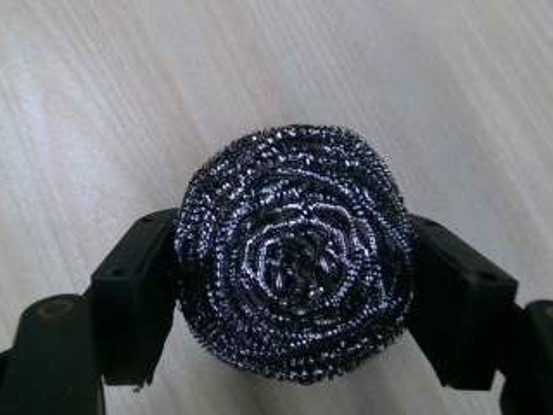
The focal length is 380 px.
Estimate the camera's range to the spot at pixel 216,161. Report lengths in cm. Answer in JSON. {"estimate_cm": 7.3}
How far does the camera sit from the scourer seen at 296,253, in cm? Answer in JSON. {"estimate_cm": 6.5}
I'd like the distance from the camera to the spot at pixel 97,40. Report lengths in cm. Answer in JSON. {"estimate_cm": 11.6}
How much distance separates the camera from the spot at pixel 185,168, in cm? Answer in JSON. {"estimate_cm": 11.7}
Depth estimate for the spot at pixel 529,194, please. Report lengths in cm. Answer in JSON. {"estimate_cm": 12.5}
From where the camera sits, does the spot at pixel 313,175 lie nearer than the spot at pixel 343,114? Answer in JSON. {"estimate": true}
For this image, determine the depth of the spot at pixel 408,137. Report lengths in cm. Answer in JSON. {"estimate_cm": 12.3}
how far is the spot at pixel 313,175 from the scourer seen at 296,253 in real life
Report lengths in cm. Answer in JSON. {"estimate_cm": 1.4}
